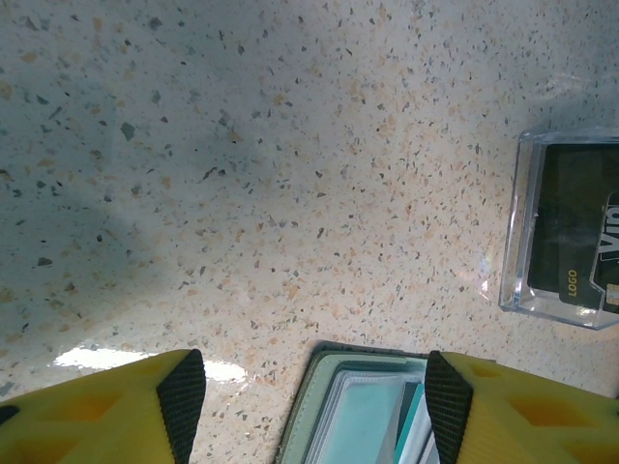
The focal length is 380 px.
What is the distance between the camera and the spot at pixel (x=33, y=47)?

Somewhere near 0.086 metres.

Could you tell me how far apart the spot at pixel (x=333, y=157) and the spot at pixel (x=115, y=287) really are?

About 0.084 metres, straight-line.

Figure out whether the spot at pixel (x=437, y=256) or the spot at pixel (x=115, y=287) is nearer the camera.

The spot at pixel (x=115, y=287), by the look of it.

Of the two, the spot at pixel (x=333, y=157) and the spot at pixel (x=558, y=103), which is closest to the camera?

Closer: the spot at pixel (x=333, y=157)

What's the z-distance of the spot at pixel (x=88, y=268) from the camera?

That's 0.102 metres.

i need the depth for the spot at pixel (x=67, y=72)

Looks like 0.090 metres.

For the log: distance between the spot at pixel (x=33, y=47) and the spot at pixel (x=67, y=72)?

They're about 0.008 metres apart.

